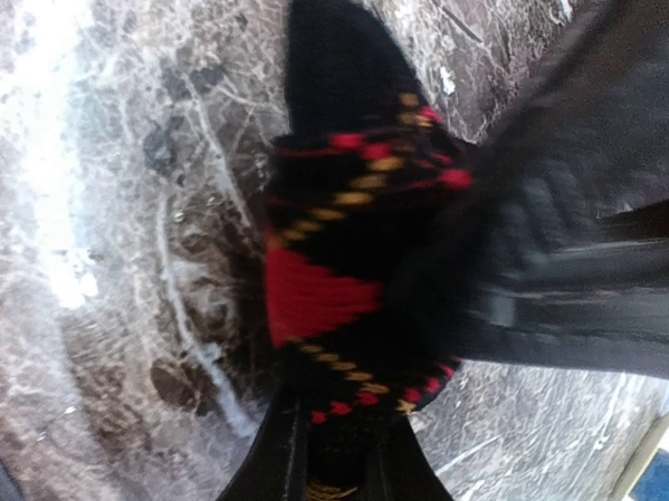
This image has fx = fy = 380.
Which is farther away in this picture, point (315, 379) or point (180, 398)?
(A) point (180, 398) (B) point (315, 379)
(A) point (180, 398)
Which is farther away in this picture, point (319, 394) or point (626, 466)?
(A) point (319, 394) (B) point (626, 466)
(B) point (626, 466)
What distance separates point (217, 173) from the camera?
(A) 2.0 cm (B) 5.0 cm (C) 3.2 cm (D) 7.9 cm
(D) 7.9 cm
